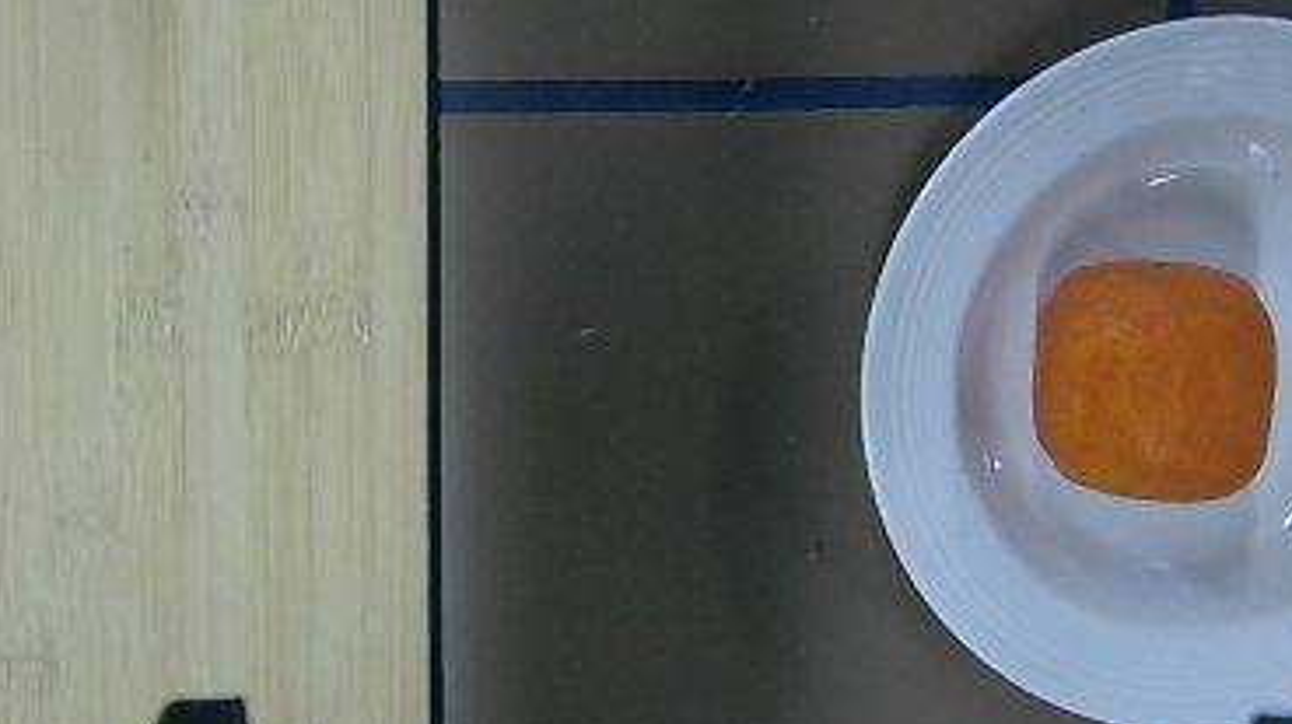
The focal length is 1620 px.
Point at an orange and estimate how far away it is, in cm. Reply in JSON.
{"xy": [1157, 351], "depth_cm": 47.3}
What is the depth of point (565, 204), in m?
0.504
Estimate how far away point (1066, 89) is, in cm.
47.7
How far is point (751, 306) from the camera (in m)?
0.512
